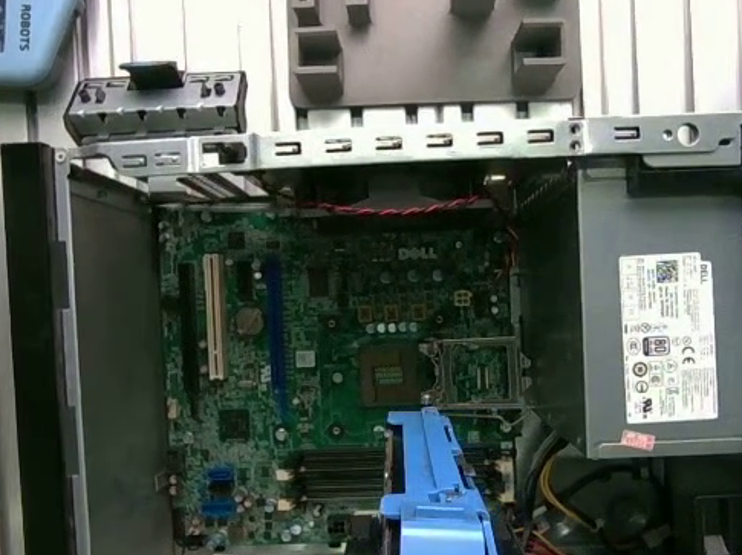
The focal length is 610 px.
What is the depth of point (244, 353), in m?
0.42
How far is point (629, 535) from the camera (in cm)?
42.4
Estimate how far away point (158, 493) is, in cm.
41.0
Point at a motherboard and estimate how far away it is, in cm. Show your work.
Location: (309, 329)
Endpoints: (167, 379), (520, 365)
Size in the image = √((520 - 167)² + (379 - 365)²) = 353 px
Actual size ≈ 24.5 cm
Depth = focal length · actual size / size in the image = 610 · 24.5 / 353 = 42.3 cm
